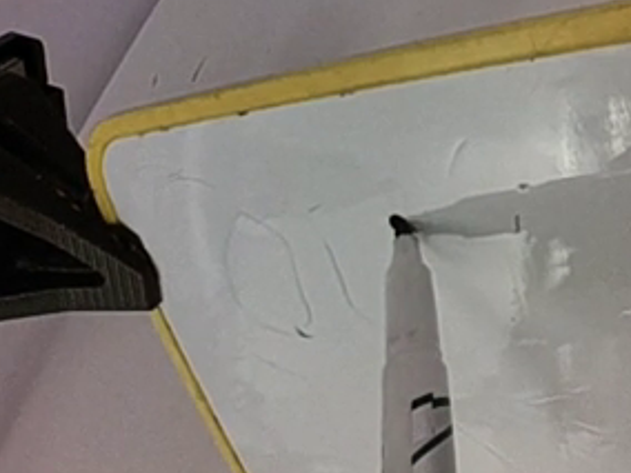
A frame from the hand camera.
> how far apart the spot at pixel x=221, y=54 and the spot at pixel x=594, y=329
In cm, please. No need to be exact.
52 centimeters
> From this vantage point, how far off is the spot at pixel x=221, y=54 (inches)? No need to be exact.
24 inches
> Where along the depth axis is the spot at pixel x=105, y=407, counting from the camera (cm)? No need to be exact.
47 centimeters
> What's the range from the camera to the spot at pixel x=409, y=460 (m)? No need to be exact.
0.10 meters
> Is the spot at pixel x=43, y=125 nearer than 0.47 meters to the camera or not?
yes
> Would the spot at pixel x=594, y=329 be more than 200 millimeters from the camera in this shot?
no
